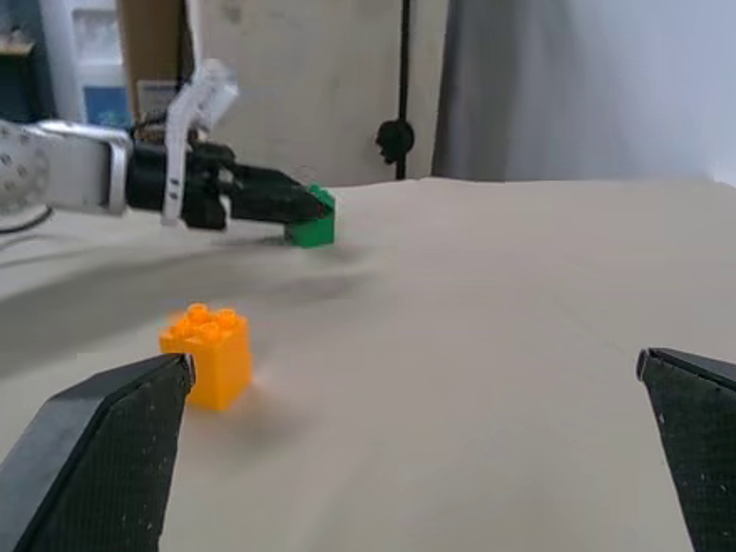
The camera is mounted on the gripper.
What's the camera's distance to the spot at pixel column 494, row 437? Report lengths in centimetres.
The spot at pixel column 494, row 437 sits about 31.5 cm away.
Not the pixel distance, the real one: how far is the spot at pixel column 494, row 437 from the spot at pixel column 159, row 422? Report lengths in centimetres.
Roughly 25.0 cm.
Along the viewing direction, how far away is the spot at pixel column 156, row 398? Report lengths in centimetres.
8.9 cm.
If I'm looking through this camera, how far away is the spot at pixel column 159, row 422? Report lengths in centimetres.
The spot at pixel column 159, row 422 sits about 8.9 cm away.
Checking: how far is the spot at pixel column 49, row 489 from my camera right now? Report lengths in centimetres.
Around 6.2 cm.
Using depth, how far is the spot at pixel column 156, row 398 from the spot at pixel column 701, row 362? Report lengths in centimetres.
My estimate is 7.5 cm.
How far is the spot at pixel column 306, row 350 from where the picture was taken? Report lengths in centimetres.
The spot at pixel column 306, row 350 sits about 38.9 cm away.
